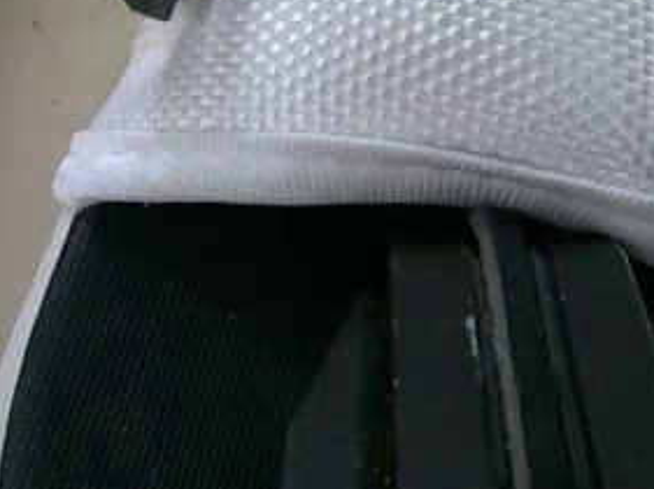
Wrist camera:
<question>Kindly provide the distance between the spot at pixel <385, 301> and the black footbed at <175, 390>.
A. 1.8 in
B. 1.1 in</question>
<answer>B.</answer>
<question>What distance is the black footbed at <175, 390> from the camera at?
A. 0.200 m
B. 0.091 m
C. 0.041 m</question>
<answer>B.</answer>
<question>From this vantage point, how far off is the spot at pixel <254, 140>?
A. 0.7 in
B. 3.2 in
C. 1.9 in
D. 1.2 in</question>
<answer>B.</answer>
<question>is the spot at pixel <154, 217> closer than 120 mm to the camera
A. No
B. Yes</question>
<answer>B.</answer>
